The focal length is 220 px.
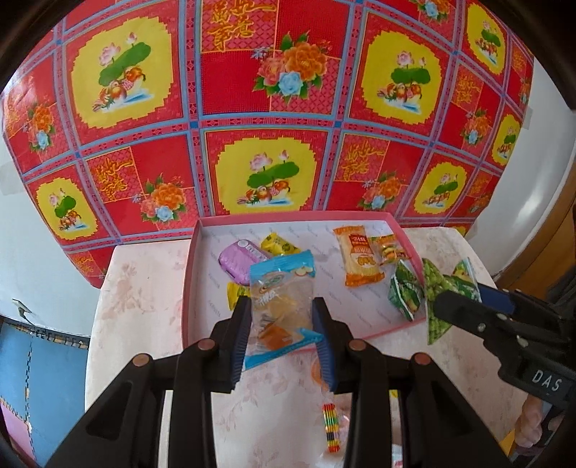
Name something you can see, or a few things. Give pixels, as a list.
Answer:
- wall [230, 28]

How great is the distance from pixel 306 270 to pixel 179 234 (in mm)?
228

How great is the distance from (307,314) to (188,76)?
0.694 ft

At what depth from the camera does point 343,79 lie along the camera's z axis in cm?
16.5

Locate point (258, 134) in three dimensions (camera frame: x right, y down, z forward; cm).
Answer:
(-2.1, -11.2, 20.2)

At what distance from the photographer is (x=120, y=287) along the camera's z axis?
219mm

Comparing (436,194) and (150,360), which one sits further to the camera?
(436,194)

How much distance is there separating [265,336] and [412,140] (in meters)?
0.280

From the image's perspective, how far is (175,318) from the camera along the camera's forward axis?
0.209 m

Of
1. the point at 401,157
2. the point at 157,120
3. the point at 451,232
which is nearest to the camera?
the point at 157,120

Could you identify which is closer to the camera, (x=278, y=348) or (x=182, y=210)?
(x=278, y=348)

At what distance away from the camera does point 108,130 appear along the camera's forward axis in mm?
152

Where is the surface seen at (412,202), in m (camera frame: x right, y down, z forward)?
(0.218, -0.070, 0.309)

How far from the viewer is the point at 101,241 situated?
25.4 cm

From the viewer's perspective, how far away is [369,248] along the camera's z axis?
266 millimetres

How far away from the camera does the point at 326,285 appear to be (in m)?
0.251

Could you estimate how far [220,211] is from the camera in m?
0.268

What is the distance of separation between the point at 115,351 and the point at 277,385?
0.574 feet
